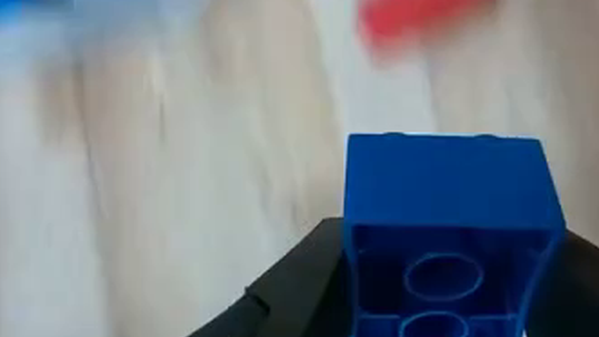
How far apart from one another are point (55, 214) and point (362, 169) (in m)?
0.26

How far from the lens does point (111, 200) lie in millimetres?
301

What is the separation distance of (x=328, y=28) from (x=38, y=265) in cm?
18.6

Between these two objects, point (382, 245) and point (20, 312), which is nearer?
point (382, 245)

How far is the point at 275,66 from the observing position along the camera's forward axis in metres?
0.28

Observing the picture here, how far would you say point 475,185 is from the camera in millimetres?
87

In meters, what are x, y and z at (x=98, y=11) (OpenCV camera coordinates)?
(-0.086, -0.068, 0.263)

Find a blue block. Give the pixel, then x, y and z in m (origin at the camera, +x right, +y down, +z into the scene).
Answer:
[440, 265], at (0.022, 0.015, 0.091)

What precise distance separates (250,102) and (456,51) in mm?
98

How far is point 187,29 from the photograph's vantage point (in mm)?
296

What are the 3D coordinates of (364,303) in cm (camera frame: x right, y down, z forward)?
(1.1, 2.2, 9.6)

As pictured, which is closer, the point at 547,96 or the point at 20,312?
the point at 547,96

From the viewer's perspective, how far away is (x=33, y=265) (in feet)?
1.02

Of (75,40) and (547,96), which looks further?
(75,40)

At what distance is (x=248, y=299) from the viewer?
0.07m

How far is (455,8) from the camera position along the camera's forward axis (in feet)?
0.76

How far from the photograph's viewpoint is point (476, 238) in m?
0.08
